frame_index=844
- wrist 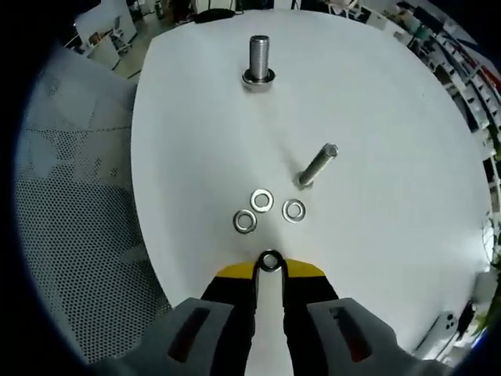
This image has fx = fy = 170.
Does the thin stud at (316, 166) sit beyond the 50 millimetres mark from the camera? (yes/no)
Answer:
yes
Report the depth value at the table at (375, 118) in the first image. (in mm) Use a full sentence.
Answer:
The z-distance from the camera to the table at (375, 118) in the first image is 173 millimetres.
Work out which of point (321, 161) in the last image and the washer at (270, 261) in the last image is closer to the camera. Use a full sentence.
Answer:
Comparing point (321, 161) in the last image with the washer at (270, 261) in the last image, the nearer to the camera is point (321, 161) in the last image.
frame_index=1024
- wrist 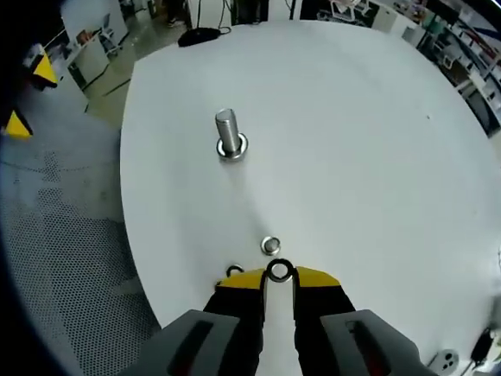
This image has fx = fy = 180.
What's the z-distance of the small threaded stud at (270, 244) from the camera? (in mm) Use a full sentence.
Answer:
Looking through the camera, the small threaded stud at (270, 244) is about 184 millimetres away.
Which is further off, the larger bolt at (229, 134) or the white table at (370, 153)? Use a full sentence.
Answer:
Looking at the larger bolt at (229, 134) and the white table at (370, 153), the one further back is the white table.
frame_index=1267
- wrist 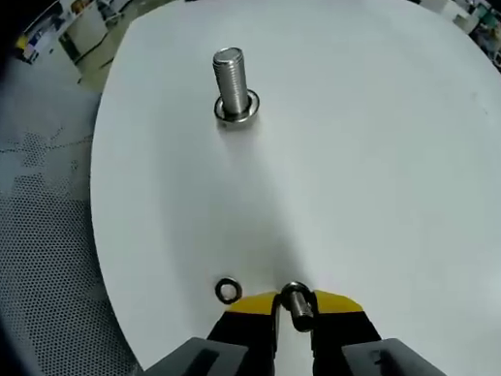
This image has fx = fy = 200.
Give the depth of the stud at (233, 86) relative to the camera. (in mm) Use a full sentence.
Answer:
From the look of it, the stud at (233, 86) is 127 millimetres from the camera.
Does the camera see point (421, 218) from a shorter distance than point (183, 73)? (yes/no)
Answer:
yes
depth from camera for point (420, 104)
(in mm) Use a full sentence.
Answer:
Point (420, 104) appears at a camera distance of 168 millimetres.
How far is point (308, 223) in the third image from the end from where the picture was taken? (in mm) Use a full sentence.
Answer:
Seen from the camera, point (308, 223) in the third image from the end lies at a depth of 135 millimetres.
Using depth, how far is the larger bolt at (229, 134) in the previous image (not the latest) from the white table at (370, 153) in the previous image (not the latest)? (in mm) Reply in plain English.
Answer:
Straight-line distance, the larger bolt at (229, 134) in the previous image (not the latest) to the white table at (370, 153) in the previous image (not the latest): 195 millimetres.
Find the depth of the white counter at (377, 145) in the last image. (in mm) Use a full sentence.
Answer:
Relative to the camera, the white counter at (377, 145) in the last image sits at a depth of 155 millimetres.
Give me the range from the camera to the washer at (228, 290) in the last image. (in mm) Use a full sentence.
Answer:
Looking through the camera, the washer at (228, 290) in the last image is about 131 millimetres away.
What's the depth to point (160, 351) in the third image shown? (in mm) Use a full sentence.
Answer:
Point (160, 351) in the third image shown has a depth from the camera of 119 millimetres.
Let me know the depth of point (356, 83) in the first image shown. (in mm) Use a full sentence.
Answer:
Measured from the camera, point (356, 83) in the first image shown is 190 millimetres away.
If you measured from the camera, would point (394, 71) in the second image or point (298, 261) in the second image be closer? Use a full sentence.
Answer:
For point (394, 71) in the second image versus point (298, 261) in the second image, closer to the camera is point (298, 261) in the second image.
